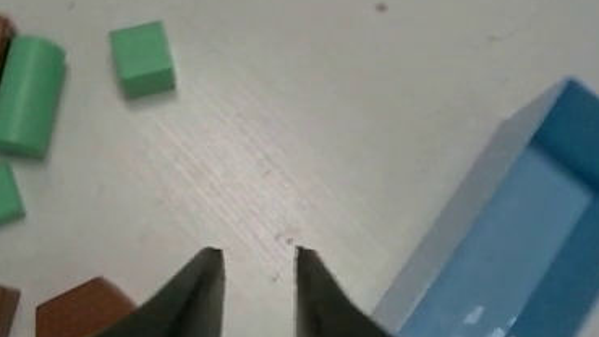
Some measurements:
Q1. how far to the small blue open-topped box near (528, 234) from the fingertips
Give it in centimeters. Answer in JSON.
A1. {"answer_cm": 27.4}

